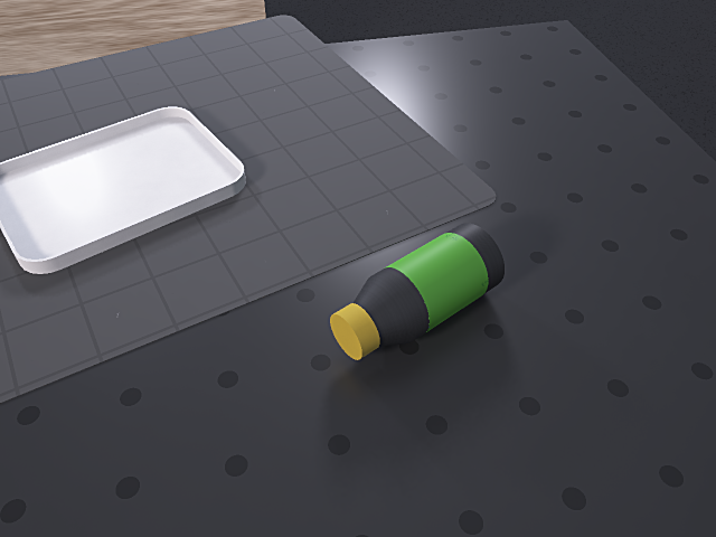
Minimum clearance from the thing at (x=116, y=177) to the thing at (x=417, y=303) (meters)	0.153 m
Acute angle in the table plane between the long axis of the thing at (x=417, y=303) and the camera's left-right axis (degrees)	38 degrees
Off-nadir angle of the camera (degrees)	44 degrees
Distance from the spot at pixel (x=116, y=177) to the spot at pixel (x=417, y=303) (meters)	0.277 m
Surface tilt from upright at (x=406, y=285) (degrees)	75 degrees
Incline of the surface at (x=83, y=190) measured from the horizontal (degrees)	0 degrees
